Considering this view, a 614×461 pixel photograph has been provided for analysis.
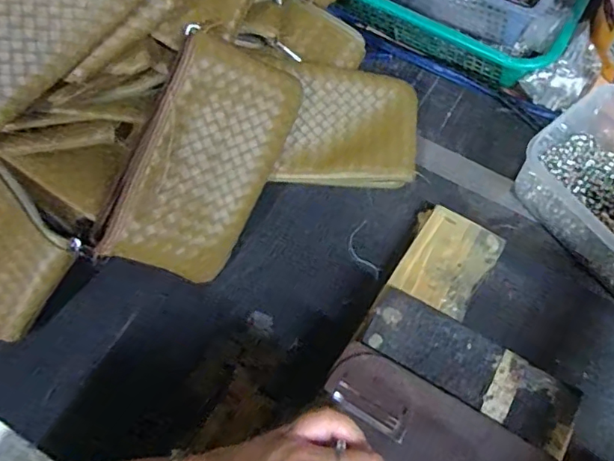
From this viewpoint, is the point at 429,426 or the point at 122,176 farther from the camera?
the point at 122,176

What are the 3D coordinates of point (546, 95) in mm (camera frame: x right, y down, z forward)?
(257, -144, 509)

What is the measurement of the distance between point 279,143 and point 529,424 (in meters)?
0.306

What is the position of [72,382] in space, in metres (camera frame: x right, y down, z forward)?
(-0.194, 0.126, 0.491)

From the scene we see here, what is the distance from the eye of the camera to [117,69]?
0.456 m

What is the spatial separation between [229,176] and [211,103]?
0.211 feet

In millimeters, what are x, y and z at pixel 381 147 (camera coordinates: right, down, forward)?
(75, -82, 493)

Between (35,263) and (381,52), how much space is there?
15.19 inches

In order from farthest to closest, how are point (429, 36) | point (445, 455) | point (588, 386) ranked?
point (429, 36) > point (588, 386) > point (445, 455)

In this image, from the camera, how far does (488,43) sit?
0.495m

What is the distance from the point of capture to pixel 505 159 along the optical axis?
0.502m

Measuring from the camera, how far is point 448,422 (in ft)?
1.204

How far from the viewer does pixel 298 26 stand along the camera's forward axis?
506 mm

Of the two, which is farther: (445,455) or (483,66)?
(483,66)

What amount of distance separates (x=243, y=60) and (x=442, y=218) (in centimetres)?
22.5

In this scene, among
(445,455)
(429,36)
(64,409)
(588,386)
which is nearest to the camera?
(445,455)

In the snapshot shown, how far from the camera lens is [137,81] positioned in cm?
47.7

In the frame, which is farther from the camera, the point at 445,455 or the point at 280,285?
the point at 280,285

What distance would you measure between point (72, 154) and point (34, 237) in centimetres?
8.3

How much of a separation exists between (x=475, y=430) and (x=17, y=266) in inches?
15.03

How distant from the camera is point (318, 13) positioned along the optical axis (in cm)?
51.0

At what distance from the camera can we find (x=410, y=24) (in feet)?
1.785

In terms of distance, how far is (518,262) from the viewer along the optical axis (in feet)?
1.481
